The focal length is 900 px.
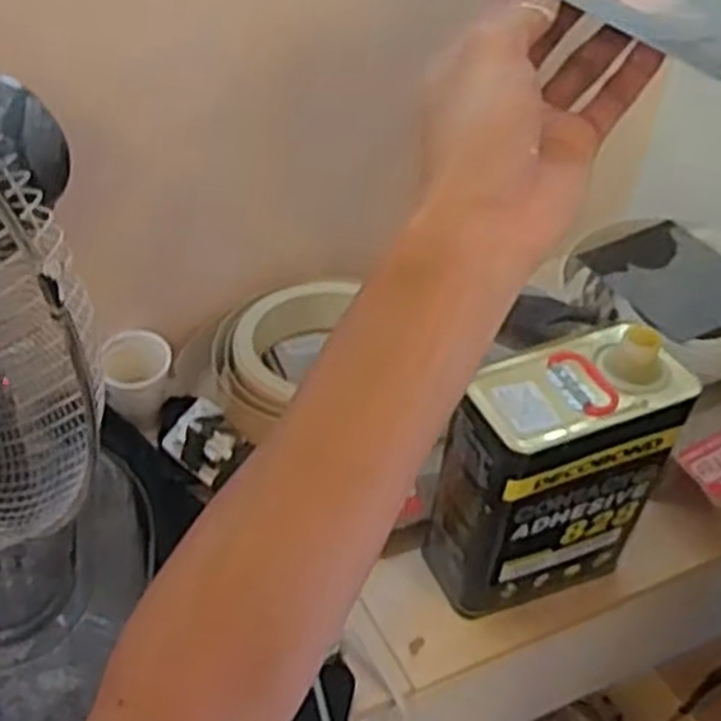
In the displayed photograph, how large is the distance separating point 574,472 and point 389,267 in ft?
1.397

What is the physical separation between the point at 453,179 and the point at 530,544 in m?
0.505

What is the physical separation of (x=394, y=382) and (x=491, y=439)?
373 mm

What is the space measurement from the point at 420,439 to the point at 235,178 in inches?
23.43

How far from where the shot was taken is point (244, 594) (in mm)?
350

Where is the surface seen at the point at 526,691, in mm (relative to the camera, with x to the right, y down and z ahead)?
(164, 345, 1002)

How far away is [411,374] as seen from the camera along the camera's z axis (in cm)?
34.9

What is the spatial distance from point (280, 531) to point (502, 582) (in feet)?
1.617

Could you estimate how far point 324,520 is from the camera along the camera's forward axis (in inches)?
13.98

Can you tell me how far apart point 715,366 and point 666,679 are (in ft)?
2.784

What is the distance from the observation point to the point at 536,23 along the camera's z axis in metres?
0.363

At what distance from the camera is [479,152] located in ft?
1.105

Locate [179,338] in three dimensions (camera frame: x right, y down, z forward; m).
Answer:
(-0.195, -0.023, 0.939)

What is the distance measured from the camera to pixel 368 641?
2.619ft

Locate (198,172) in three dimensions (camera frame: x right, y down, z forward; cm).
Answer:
(-16.2, -18.5, 87.4)

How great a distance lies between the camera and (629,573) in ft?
3.010

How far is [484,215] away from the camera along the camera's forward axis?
33.8 cm

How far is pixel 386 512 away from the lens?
0.368 meters
